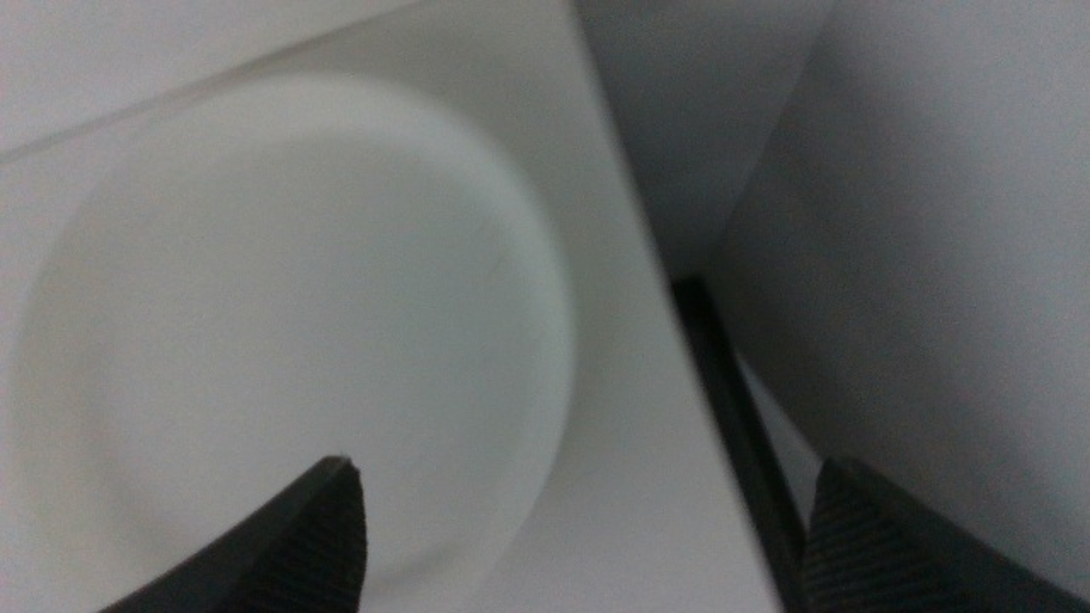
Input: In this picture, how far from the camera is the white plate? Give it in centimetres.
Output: The white plate sits about 27.2cm away.
